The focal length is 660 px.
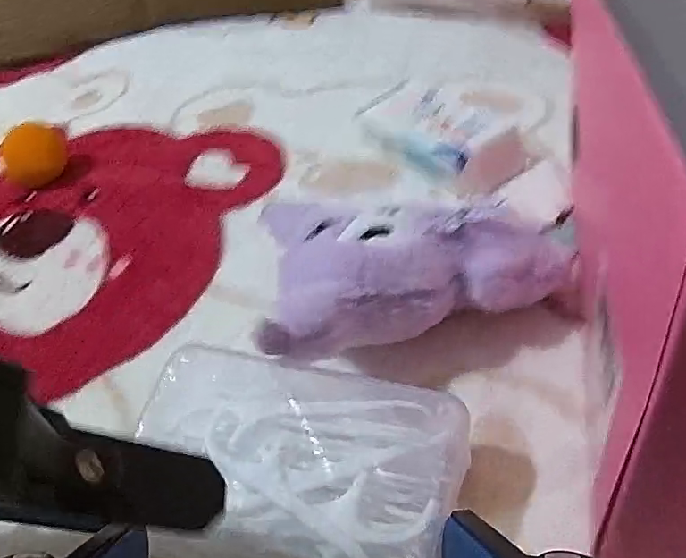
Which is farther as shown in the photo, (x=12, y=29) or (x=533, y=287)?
(x=12, y=29)

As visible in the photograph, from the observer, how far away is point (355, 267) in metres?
0.201

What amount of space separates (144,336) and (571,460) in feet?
0.531

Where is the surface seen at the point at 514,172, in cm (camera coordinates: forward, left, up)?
(30.5, -8.0, 5.1)

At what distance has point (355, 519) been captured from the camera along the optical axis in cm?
11.7

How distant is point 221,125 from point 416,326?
0.219 metres

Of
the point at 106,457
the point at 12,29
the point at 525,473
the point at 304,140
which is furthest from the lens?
the point at 12,29

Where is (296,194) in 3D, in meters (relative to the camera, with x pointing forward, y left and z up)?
(0.315, 0.022, 0.040)

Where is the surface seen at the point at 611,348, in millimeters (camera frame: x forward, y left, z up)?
(148, -63, -15)

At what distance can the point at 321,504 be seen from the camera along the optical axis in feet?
0.394

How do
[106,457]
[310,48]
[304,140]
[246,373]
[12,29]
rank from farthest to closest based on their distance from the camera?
[12,29], [310,48], [304,140], [246,373], [106,457]

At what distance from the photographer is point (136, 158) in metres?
0.363

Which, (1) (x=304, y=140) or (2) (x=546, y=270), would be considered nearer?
(2) (x=546, y=270)

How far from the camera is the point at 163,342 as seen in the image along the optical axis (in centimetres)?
24.5

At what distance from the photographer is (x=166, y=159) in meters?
0.357

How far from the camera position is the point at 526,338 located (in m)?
0.224

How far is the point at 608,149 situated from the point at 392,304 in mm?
80

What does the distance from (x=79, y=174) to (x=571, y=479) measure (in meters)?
0.305

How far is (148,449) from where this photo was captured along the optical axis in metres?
0.127

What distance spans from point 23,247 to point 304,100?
0.180 m

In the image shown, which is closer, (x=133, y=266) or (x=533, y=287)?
(x=533, y=287)

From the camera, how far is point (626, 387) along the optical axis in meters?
0.125

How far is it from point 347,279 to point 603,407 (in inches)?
3.29
